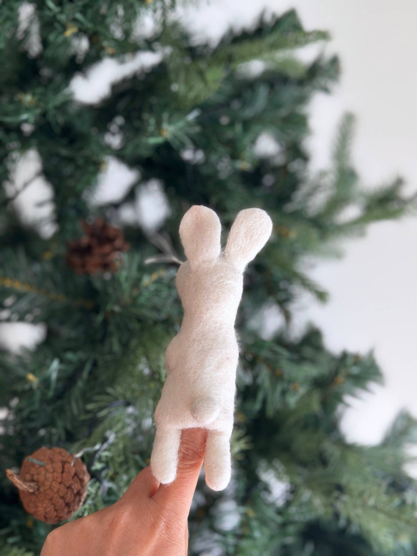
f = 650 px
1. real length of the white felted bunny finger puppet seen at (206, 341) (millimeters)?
114 millimetres.
